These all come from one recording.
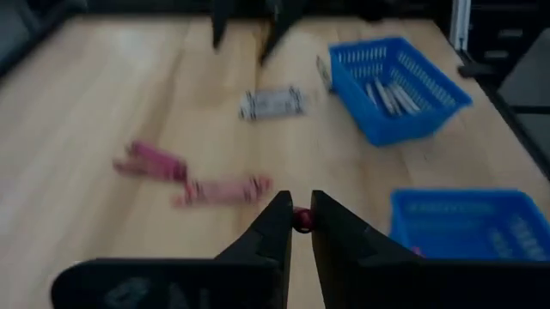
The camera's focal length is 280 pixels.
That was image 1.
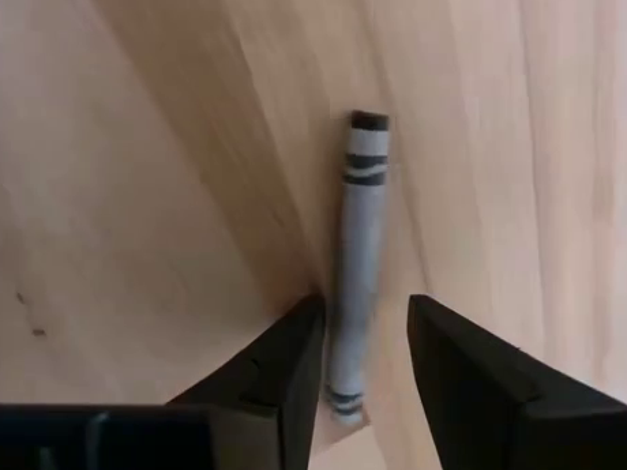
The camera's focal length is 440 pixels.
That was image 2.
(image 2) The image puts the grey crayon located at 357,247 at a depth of 99 millimetres.
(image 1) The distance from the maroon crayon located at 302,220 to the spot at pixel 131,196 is 258 millimetres.
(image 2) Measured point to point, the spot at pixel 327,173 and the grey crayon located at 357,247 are 18 millimetres apart.
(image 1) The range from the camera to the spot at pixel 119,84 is 419 millimetres.
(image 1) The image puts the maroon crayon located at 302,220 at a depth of 94 millimetres.
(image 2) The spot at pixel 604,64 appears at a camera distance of 110 millimetres.
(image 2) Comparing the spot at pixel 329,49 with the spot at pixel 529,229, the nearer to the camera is the spot at pixel 329,49.
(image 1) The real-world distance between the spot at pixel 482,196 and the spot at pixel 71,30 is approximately 697 millimetres.
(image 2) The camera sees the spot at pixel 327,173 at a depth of 98 millimetres.
